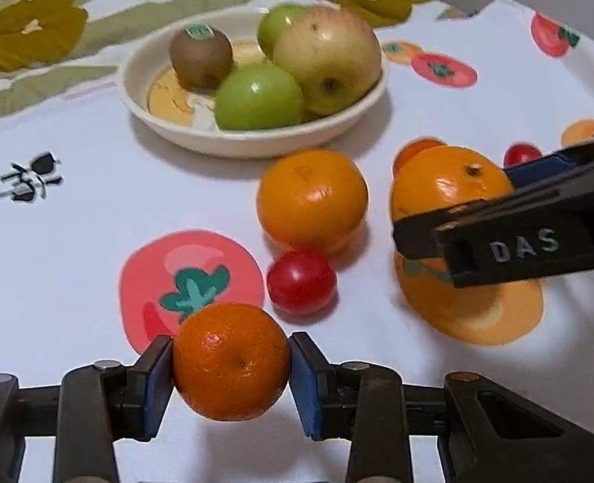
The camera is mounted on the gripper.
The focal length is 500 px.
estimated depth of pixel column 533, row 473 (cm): 6.4
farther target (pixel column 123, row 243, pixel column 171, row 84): pixel column 171, row 84
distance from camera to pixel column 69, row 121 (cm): 34.9
